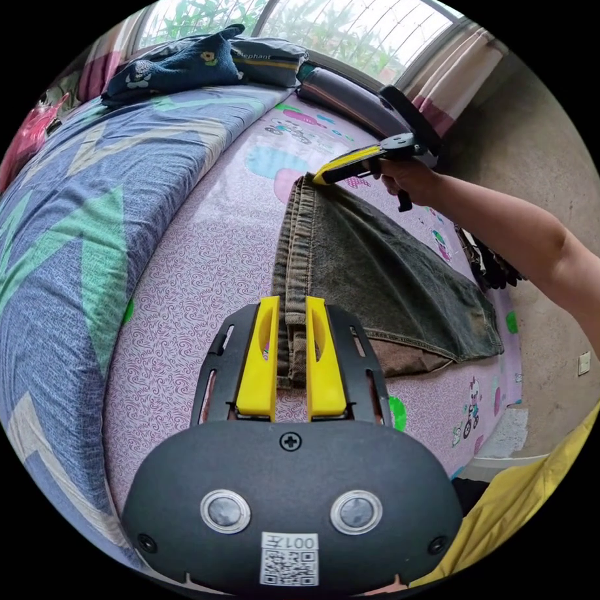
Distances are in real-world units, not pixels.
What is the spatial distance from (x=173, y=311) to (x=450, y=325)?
531 millimetres

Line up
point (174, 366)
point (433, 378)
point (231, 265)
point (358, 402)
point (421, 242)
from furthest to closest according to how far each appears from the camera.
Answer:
point (421, 242), point (433, 378), point (231, 265), point (174, 366), point (358, 402)

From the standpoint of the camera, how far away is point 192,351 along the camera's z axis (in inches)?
6.95

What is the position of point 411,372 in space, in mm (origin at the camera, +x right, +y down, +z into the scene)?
(188, 122, 265)

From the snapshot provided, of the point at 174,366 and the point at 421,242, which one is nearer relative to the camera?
the point at 174,366

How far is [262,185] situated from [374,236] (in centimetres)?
23.0

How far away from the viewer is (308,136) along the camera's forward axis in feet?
1.477

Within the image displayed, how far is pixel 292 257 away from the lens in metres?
0.244

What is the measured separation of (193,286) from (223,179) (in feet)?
0.695

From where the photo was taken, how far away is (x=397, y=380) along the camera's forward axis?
267 mm

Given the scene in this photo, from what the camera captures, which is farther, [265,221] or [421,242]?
[421,242]

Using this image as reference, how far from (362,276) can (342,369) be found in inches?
9.25

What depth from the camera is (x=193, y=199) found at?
23.8cm

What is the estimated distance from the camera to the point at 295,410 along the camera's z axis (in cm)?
19.4

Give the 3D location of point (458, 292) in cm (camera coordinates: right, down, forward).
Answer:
(49.2, -2.4, 44.7)

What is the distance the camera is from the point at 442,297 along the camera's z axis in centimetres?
39.3

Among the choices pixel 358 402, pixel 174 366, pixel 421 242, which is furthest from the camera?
pixel 421 242

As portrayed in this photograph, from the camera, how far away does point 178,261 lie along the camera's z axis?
20.2cm

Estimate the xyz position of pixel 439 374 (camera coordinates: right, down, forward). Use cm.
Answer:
(30.4, 16.3, 31.3)

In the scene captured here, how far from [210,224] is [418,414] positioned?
0.477 m

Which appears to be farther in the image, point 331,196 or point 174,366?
point 331,196

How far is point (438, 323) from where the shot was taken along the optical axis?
337 millimetres

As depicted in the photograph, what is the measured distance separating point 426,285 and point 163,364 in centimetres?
50.2
